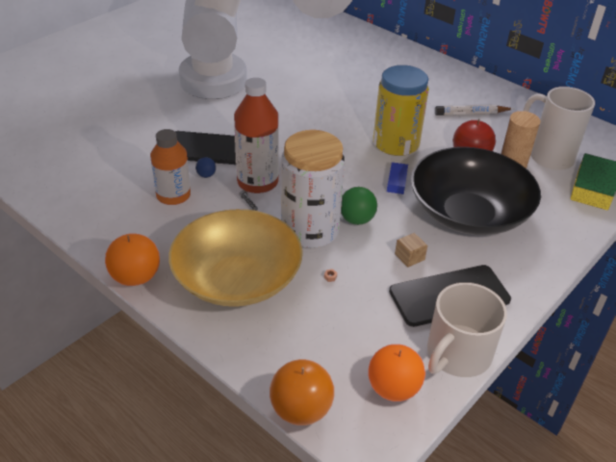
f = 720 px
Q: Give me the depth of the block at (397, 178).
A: 1.130 m
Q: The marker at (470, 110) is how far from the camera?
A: 1.288 m
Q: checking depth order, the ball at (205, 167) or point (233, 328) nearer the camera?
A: point (233, 328)
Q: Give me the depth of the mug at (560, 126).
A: 1.132 m
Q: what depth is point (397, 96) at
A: 1.123 m
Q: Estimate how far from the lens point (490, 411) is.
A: 1.861 m
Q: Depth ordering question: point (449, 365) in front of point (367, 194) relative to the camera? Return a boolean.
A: true
